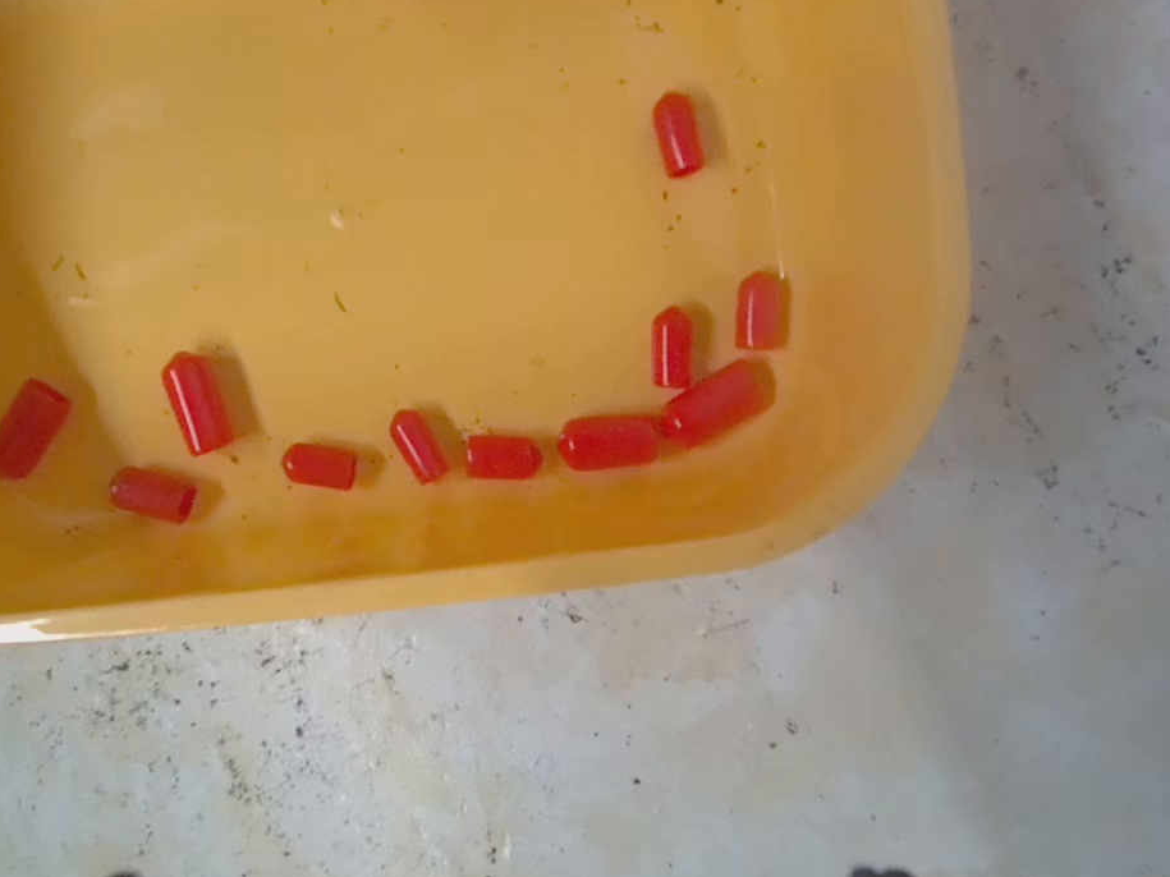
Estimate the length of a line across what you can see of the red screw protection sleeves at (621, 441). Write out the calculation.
Actual size ~ 2.5 cm
Edge pixels: (560, 447), (659, 438)
Apparent size = sqrt((659 - 560)**2 + (447 - 438)**2) = 99 px
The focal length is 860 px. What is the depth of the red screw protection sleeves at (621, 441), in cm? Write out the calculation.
Distance from the camera = focal length * actual size / apparent size = 860 * 2.5 / 99 = 21.7 cm
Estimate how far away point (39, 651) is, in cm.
26.5
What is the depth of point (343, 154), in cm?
23.1
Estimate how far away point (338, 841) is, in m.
0.246
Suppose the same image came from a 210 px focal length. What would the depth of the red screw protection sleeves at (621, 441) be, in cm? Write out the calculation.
Distance from the camera = focal length * actual size / apparent size = 210 * 2.5 / 99 = 5.3 cm
